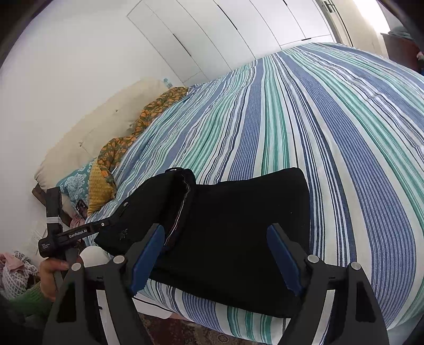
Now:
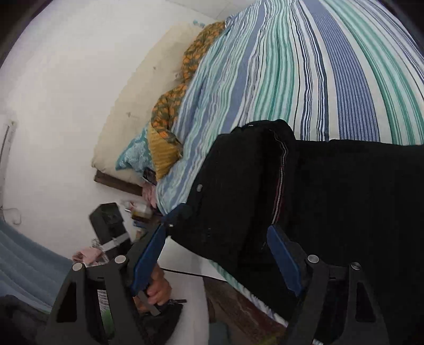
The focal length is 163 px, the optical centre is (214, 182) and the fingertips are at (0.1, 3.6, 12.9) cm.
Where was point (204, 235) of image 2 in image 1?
[122, 234]
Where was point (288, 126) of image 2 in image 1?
[193, 175]
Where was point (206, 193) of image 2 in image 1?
[126, 209]
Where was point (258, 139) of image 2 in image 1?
[170, 179]
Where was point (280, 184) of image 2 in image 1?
[181, 209]
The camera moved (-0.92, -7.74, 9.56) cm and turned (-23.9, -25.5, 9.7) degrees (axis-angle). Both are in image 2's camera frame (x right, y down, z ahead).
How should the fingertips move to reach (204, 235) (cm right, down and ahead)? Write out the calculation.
Match in image 1: (122, 234)
Lens distortion: too large to triangulate
Depth by eye: about 21.2 cm
Right of the camera: about -1.3 cm
Down from the camera: about 7.2 cm
Offset = (right, down, depth) - fingertips = (-1.3, 7.2, 21.2) - (0.1, 3.6, 12.9) = (-1.4, 3.6, 8.3) cm
Would closing now pinch that exact spot? no
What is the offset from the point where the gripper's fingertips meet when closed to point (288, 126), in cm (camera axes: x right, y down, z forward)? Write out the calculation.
Match in image 1: (193, 175)
Lens distortion: too large to triangulate
Depth by eye: about 18.2 cm
Right of the camera: about 9.4 cm
Down from the camera: about -7.0 cm
Offset = (right, down, depth) - fingertips = (9.4, -7.0, 18.2) - (0.1, 3.6, 12.9) = (9.3, -10.6, 5.3) cm
Would closing now pinch that exact spot? no
